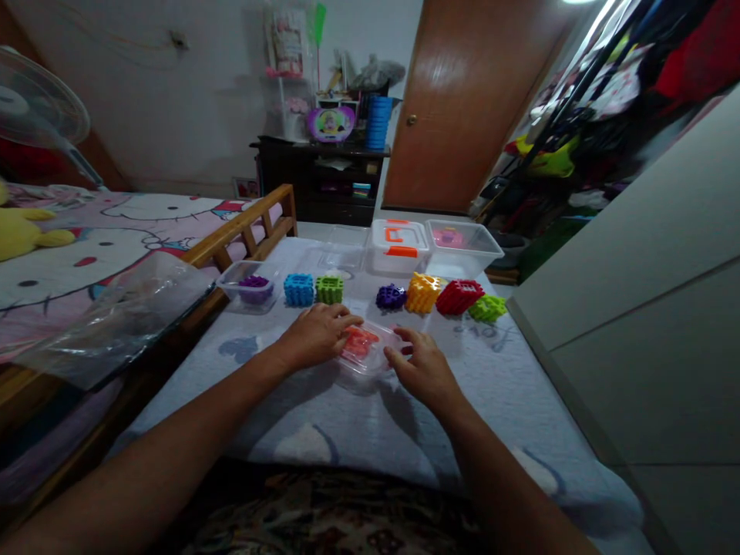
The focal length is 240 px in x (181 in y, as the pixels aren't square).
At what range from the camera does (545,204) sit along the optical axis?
1862mm

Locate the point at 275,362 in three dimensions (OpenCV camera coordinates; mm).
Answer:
(-105, 125, 259)

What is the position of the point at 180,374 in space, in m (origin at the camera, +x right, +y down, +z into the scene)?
(-0.293, 0.200, 0.349)

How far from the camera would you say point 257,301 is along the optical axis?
45.6cm

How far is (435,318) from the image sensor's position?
1.723 feet

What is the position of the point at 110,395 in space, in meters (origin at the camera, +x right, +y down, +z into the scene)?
(-0.426, 0.259, 0.359)

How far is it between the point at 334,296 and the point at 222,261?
349 millimetres

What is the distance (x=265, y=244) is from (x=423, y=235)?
56.6 centimetres

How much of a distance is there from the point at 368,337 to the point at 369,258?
34.1 centimetres

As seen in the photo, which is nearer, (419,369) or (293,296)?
(419,369)

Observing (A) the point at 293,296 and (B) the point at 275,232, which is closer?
(A) the point at 293,296

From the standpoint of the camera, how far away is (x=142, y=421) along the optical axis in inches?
11.52

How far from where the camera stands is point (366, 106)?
4.993 ft

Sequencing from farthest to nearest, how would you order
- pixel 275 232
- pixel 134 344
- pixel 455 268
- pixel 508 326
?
pixel 275 232 → pixel 455 268 → pixel 508 326 → pixel 134 344

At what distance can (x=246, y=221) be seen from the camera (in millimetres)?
668

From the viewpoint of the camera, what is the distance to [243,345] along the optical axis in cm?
41.1

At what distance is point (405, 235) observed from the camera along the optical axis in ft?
2.097

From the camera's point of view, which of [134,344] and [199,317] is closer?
[134,344]

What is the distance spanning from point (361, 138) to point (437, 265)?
161.5 cm

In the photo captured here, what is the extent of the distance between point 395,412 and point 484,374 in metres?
0.179

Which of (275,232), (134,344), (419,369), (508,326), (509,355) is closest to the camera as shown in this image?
(419,369)

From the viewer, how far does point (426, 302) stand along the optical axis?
1.661 ft

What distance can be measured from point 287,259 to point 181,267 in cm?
24.3
